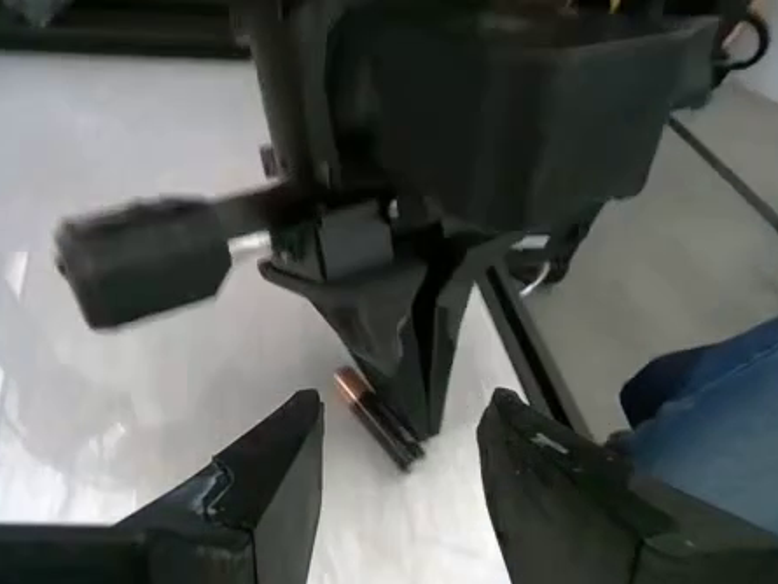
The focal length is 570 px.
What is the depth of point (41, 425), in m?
0.19
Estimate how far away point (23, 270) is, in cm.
23.1
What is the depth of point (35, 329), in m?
0.21
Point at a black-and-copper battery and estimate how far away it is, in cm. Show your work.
Position in the image: (383, 422)
Edge pixels: (338, 370), (415, 461)
Apparent span = sqrt((415 - 338)^2 + (461 - 370)^2) = 119 px
True span ≈ 4.0 cm
Distance from the camera = focal length * true span / apparent span = 570 * 4.0 / 119 = 19.2 cm
